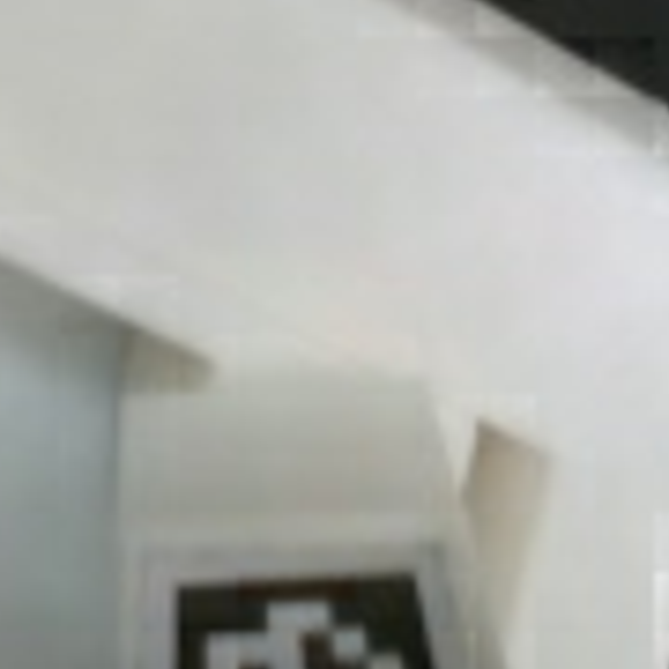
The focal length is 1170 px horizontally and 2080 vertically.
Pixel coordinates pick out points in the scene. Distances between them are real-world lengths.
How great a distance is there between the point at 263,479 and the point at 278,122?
1.06 inches

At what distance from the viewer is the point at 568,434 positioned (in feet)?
0.420

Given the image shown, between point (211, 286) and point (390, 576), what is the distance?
3.5 cm

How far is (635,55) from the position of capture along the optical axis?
0.155 metres

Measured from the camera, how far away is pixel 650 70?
156 mm

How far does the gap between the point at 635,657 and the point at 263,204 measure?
54 millimetres

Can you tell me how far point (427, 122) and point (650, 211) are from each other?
2.5 cm

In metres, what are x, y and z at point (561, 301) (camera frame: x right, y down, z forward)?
(0.024, -0.002, 0.124)

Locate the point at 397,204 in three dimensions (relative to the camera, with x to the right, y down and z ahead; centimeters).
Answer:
(0.6, -0.7, 11.8)

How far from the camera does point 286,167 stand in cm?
11.4

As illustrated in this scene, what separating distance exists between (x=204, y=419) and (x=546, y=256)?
0.037 meters

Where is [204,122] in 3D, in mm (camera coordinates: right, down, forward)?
(-12, -11, 112)

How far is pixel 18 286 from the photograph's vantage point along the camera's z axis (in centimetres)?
14.1

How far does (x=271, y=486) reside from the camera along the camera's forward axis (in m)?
0.092

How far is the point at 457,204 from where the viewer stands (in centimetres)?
11.9

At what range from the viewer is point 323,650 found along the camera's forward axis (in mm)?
83

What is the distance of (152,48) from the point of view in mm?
109

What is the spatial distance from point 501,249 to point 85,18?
0.044 metres
